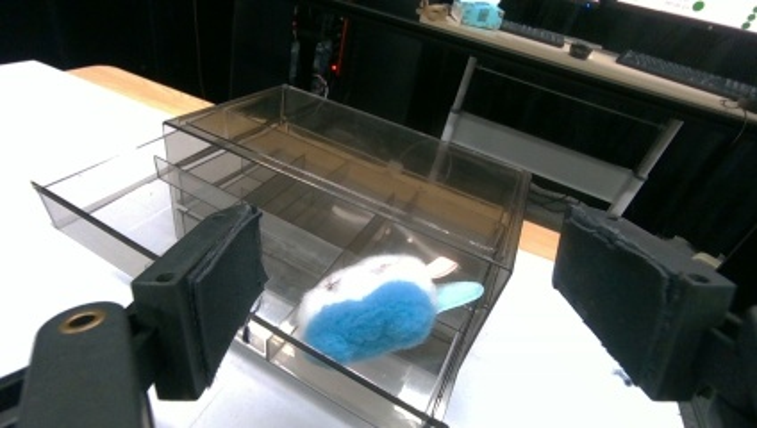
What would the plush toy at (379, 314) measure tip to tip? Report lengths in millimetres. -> About 85 millimetres, I think.
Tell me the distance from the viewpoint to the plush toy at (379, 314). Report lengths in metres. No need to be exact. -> Maybe 0.15 metres.
